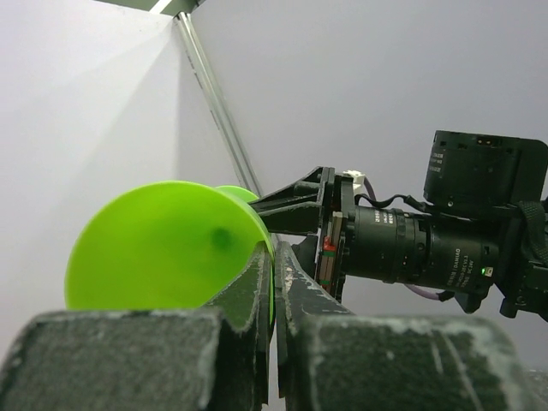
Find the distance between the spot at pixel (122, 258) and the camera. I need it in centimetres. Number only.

14.6

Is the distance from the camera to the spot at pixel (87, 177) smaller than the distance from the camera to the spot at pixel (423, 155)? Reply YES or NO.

YES.

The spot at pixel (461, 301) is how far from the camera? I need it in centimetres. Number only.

25.5

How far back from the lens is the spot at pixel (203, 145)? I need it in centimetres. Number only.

76.9

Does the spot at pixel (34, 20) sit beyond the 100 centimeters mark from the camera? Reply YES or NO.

NO.

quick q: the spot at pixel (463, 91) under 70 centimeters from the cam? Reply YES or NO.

YES.

